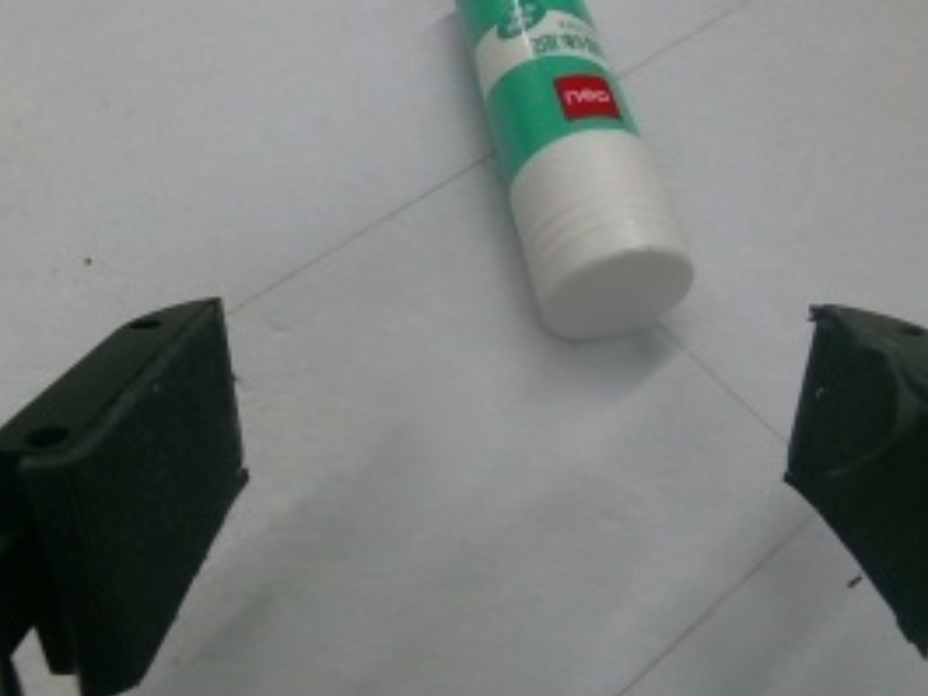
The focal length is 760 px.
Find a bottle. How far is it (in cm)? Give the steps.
Pixel: (604, 236)
Edges: (506, 177), (641, 140)
Apparent size = √((641 - 506)² + (177 - 140)²) = 140 px
Actual size ≈ 2.3 cm
Depth = focal length × actual size / apparent size = 760 × 2.3 / 140 = 12.5 cm
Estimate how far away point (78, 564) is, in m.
0.070
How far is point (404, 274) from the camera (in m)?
0.141
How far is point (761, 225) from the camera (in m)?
0.146
